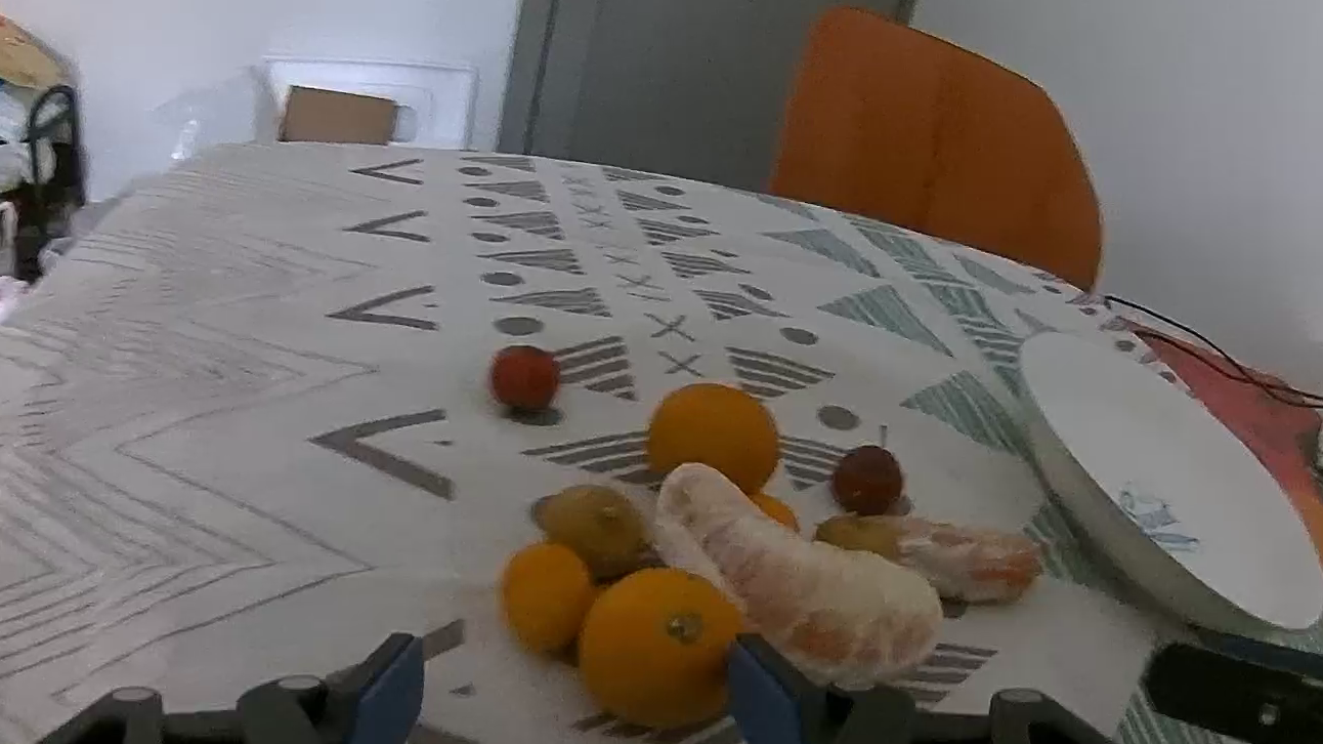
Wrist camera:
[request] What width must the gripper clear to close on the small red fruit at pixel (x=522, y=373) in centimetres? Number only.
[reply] 2.3
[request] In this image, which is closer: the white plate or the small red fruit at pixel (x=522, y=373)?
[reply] small red fruit
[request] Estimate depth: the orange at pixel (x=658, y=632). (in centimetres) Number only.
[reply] 16.0
